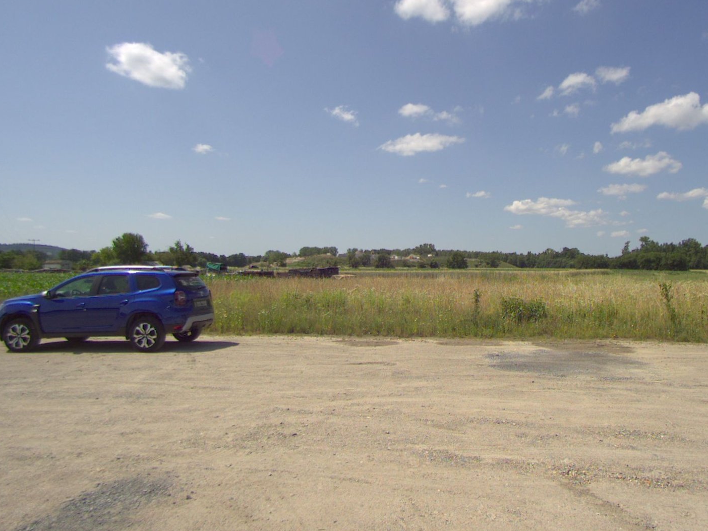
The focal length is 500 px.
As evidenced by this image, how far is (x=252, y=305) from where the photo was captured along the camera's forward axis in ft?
46.4

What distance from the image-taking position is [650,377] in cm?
713

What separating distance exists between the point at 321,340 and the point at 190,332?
10.5 feet

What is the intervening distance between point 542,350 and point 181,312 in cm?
731

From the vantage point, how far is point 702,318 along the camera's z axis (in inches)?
451

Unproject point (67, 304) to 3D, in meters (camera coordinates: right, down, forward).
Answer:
(-5.76, 0.76, 10.66)

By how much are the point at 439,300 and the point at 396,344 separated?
140 inches

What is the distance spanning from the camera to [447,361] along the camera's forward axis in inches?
334

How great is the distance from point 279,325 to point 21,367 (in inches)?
241

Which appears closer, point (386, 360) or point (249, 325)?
point (386, 360)

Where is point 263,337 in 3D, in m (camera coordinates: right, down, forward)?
(-2.04, 1.58, 11.61)

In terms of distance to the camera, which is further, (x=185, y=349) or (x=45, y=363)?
(x=185, y=349)

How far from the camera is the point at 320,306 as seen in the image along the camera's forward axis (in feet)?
45.4

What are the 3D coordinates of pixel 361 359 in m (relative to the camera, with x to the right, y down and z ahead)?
(0.15, 1.59, 8.69)

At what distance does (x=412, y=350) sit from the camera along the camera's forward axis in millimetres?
9487

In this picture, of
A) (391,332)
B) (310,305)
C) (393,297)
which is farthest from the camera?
(393,297)

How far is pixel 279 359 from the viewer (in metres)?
8.73

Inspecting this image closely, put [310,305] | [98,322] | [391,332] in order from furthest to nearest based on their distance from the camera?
[310,305]
[391,332]
[98,322]

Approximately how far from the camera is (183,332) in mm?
11812

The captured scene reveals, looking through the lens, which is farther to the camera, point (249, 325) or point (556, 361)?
point (249, 325)

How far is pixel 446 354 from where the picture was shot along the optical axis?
9077mm

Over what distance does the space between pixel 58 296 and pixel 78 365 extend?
2940 millimetres

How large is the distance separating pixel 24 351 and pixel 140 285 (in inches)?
90.3
